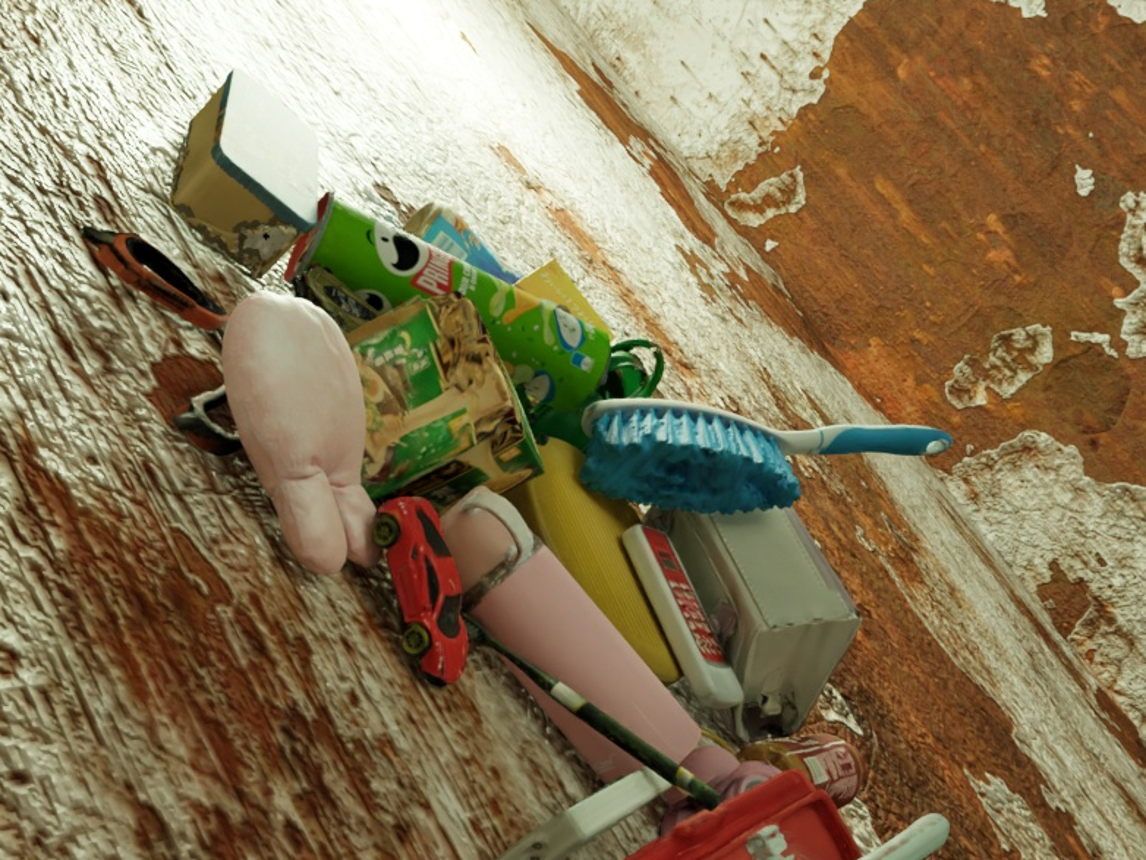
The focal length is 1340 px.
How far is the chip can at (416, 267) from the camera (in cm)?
96.2
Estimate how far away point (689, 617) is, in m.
0.917
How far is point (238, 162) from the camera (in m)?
0.919
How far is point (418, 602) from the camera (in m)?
0.730
